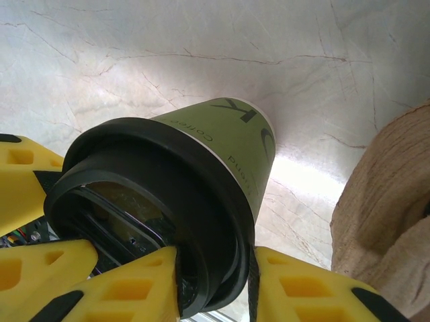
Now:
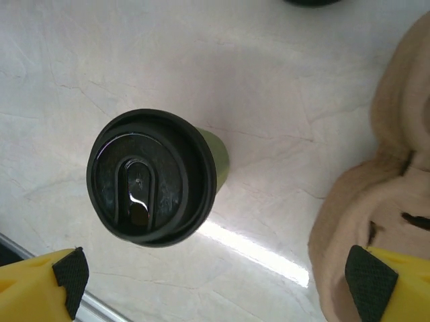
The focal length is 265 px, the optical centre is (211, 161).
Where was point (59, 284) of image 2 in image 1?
on the gripper
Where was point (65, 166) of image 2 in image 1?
[46, 125]
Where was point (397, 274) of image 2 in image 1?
on the gripper
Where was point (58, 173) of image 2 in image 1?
[43, 133]
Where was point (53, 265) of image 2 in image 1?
on the gripper
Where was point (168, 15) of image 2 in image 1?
out of view
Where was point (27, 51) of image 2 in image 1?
out of view
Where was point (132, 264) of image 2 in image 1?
hidden
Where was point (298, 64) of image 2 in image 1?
out of view
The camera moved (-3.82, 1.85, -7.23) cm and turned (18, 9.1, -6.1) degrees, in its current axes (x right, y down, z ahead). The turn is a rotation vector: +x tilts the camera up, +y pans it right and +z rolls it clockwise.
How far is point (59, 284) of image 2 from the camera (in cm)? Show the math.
In image 1: it moves with the camera, so can't triangulate
Depth ~ 7.8 cm
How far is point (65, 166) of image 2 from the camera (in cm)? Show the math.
In image 1: (46, 125)
Lens distortion: small
Corrected for the turn = (46, 125) rotated by (-18, -9.1, 6.1) degrees = (-18, 188)
Shift in x = -18 - 65 = -83 px
Pixels from centre = -18 - 211 = -229 px
Depth = (focal length * move right - pixels from centre * move ahead) / shift = (265 * (-3.82) - (-229) * (-7.23)) / (-83) = (-1012.3 - 1655.67) / (-83) = -2667.97 / (-83) = 32.1 cm
